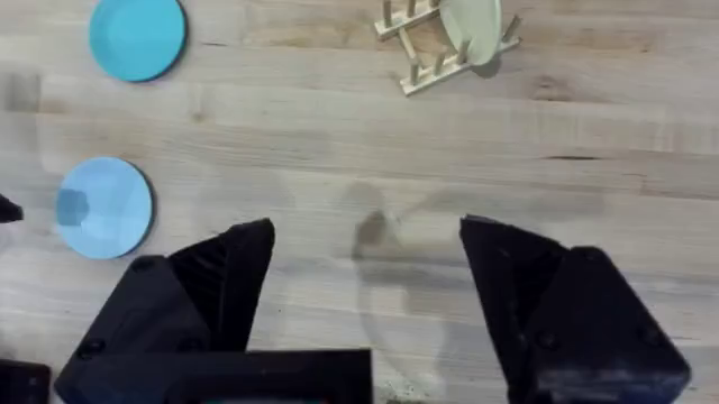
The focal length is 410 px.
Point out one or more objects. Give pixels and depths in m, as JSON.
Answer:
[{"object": "rack", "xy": [433, 62], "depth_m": 0.437}]

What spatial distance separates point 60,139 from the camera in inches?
18.79

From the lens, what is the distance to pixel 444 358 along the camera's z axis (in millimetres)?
424

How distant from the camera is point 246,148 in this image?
17.90 inches

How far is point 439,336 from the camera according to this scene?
0.425 m

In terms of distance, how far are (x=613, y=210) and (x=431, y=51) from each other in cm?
24.8

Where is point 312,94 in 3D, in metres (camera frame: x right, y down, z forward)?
(-0.057, -0.111, 0.449)

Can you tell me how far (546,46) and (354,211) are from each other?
265mm

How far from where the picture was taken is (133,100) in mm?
470

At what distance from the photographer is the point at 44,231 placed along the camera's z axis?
474 millimetres

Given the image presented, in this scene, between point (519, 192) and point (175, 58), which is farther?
point (175, 58)

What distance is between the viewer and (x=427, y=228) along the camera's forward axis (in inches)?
16.97

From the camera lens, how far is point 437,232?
0.430m

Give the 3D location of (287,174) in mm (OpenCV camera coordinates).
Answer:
(-85, -24, 449)

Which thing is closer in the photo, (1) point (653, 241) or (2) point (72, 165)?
(1) point (653, 241)

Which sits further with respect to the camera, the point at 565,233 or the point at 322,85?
the point at 322,85

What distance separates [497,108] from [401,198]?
13.7 centimetres

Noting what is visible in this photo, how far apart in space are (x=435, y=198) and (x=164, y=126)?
0.313 meters
